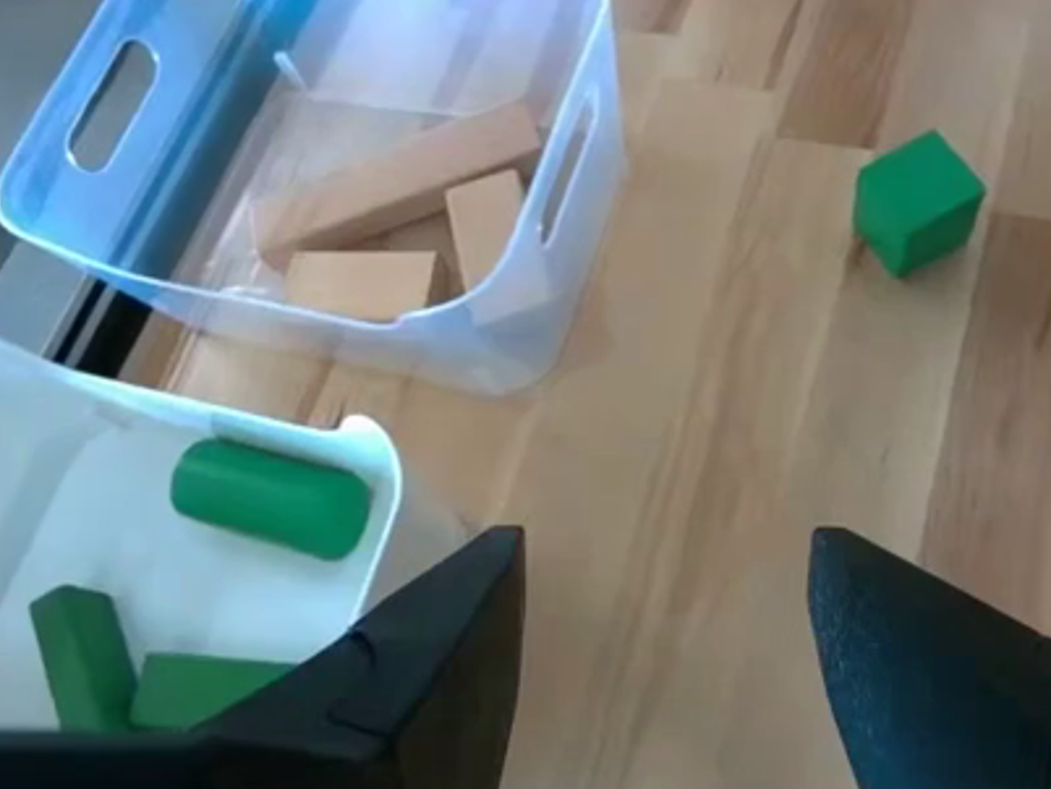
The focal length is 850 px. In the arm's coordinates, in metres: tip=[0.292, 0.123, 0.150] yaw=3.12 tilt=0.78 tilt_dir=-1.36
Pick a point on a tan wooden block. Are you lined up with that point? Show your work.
Tan wooden block: at (375, 194)
Spot straight below the gripper: (759, 695)
Gap right in the image ≈ -0.135 m
Gap up in the image ≈ 0.190 m
Image right, in the arm's axes = (cos(yaw), sin(yaw)) = (cos(3.12), sin(3.12)) = (-1.000, 0.022)
Image up, in the arm's axes = (-sin(yaw), cos(yaw)) = (-0.022, -1.000)
Move = gap right × image right + gap up × image up = -0.135 × (-1.000, 0.022) + 0.190 × (-0.022, -1.000) = (0.131, -0.193) m
Target = tip + move = (0.292, 0.123) + (0.131, -0.193) = (0.423, -0.070) m
Length of the move = √(0.131² + (-0.193)²) = 0.233 m
Lined up (within 0.02 m)? 0.233 ≥ 0.02, so no
